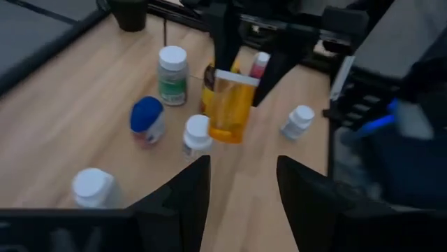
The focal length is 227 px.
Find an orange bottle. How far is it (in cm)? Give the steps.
Position in the image: (229, 105)
Edge pixels: (219, 140), (237, 74)
Size in pixels = sqrt((237 - 219)**2 + (140 - 74)**2) = 68 px
Physical size ~ 6.9 cm
Depth = focal length * physical size / size in pixels = 227 * 6.9 / 68 = 23.0 cm
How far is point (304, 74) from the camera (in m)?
0.719
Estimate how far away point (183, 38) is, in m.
0.723
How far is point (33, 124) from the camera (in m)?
0.467
